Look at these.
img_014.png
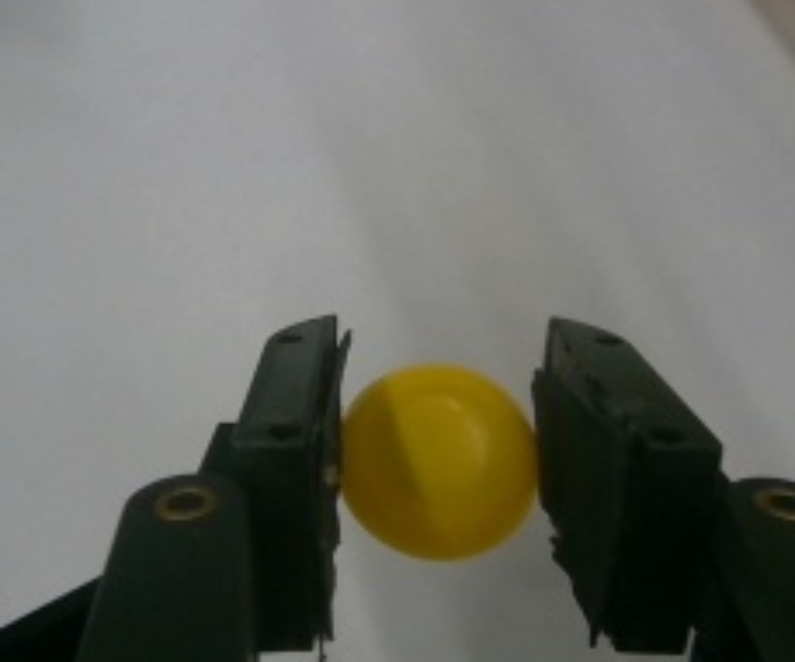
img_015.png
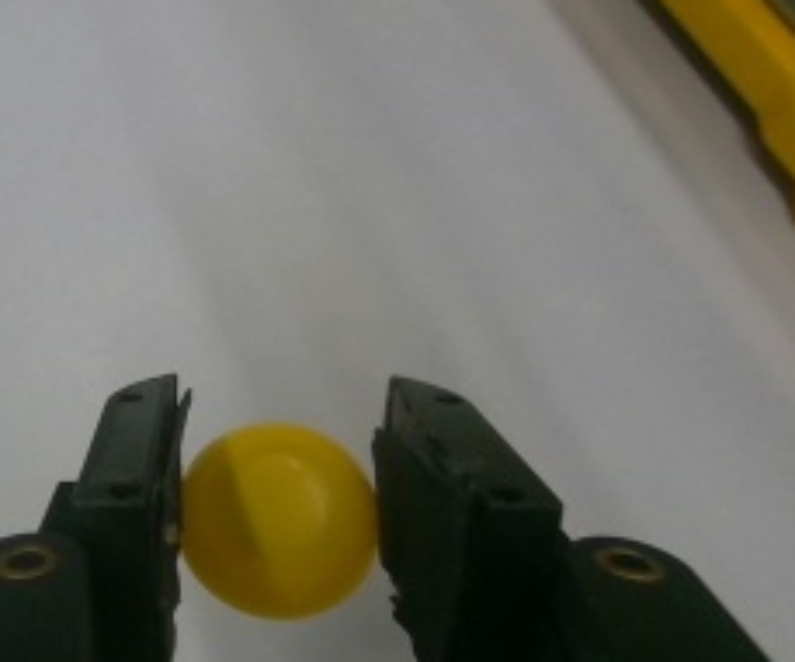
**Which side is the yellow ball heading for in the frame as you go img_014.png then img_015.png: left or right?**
left

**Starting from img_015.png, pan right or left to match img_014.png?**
left

